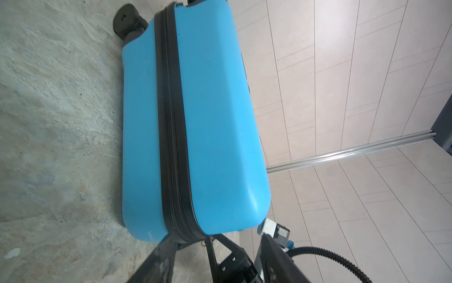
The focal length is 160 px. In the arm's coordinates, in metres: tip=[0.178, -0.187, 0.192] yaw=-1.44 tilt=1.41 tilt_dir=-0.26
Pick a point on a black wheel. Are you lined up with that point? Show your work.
Black wheel: at (127, 21)
Spot straight below the gripper: (34, 260)
Gap right in the image ≈ -0.079 m (measured parallel to the ground, though from here the point appears right of the landing spot)
Gap up in the image ≈ 0.351 m
Image right, in the arm's axes = (cos(yaw), sin(yaw)) = (cos(-1.44), sin(-1.44)) = (0.130, -0.991)
Image up, in the arm's axes = (-sin(yaw), cos(yaw)) = (0.991, 0.130)
Move = gap right · image right + gap up · image up = -0.079 · (0.130, -0.991) + 0.351 · (0.991, 0.130) = (0.338, 0.124) m
Goal = tip + move = (0.178, -0.187) + (0.338, 0.124) = (0.516, -0.063) m
Length of the move = √(0.338² + 0.124²) = 0.360 m
Lined up (within 0.02 m)? 0.360 ≥ 0.02, so no
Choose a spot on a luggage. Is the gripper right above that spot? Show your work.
Luggage: at (196, 188)
Spot straight below the gripper: (34, 260)
Gap right in the image ≈ 0.043 m
Gap up in the image ≈ 0.061 m
Image right, in the arm's axes = (cos(yaw), sin(yaw)) = (cos(-1.44), sin(-1.44)) = (0.130, -0.991)
Image up, in the arm's axes = (-sin(yaw), cos(yaw)) = (0.991, 0.130)
Move = gap right · image right + gap up · image up = 0.043 · (0.130, -0.991) + 0.061 · (0.991, 0.130) = (0.066, -0.035) m
Goal = tip + move = (0.178, -0.187) + (0.066, -0.035) = (0.244, -0.222) m
Length of the move = √(0.066² + (-0.035)²) = 0.075 m
Lined up (within 0.02 m)? 0.075 ≥ 0.02, so no
